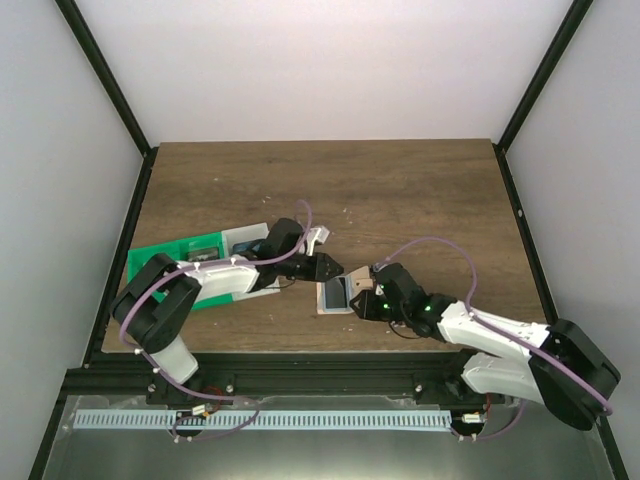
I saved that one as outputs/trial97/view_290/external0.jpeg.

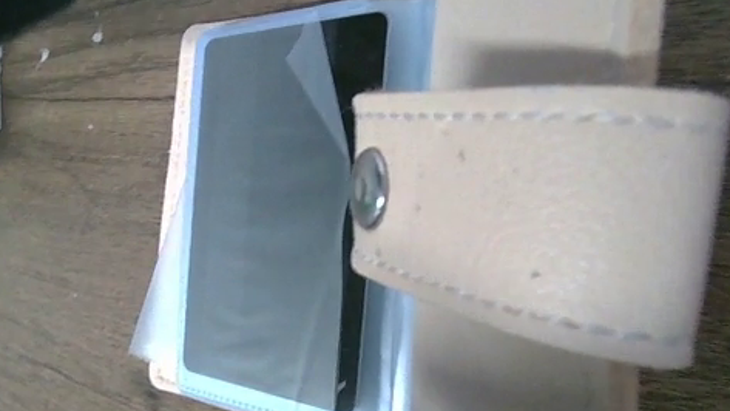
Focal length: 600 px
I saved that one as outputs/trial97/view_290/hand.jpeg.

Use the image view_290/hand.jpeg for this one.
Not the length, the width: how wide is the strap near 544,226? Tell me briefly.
Roughly 0.022 metres.
